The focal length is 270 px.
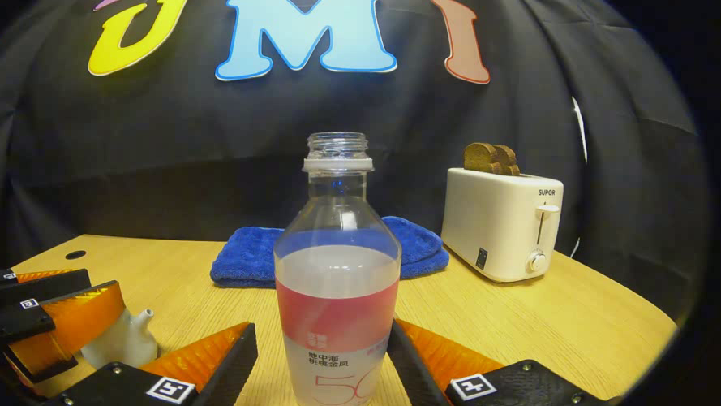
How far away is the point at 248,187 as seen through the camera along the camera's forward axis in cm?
44.0

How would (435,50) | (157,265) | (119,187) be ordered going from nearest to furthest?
1. (157,265)
2. (119,187)
3. (435,50)

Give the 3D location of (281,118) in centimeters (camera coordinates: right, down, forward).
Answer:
(-13.8, -17.6, 42.6)

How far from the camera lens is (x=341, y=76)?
0.436m

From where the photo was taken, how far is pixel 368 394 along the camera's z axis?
0.115m

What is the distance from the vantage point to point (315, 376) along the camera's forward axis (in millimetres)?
97

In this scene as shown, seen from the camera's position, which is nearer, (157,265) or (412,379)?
(412,379)

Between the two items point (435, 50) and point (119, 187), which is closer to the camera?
point (119, 187)

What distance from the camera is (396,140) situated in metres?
0.487

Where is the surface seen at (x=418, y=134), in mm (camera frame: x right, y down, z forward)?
(122, -156, 497)

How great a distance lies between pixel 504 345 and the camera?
18.7cm

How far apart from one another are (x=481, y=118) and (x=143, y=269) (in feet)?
2.515

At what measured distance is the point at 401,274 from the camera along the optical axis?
0.341 meters

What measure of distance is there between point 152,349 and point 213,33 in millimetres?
597

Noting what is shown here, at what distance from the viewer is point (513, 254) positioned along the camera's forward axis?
0.295 meters

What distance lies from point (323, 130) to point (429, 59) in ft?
1.019

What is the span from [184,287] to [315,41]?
21.14 inches
